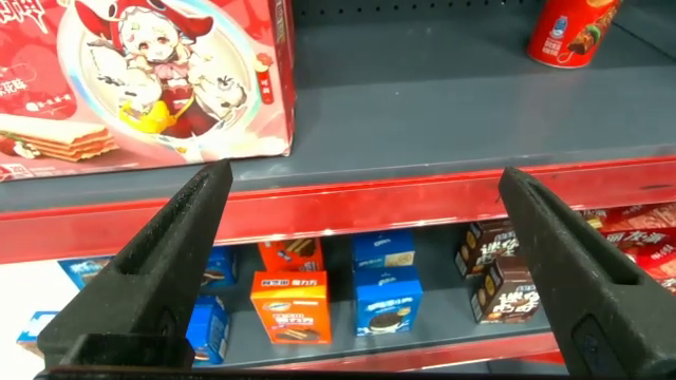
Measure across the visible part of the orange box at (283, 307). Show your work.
Physical size ≈ 10.3 cm
Opposite edges: (254, 307), (329, 307)
Size in the image = 329 - 254 = 75 px
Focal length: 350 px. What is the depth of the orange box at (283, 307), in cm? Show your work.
Distance from the camera = focal length · physical size / size in the image = 350 · 10.3 / 75 = 48.1 cm
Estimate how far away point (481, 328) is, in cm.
59.0
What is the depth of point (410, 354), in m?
0.58
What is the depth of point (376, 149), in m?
0.28
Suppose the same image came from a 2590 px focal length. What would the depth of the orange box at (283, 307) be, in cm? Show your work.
Distance from the camera = focal length · physical size / size in the image = 2590 · 10.3 / 75 = 355.7 cm
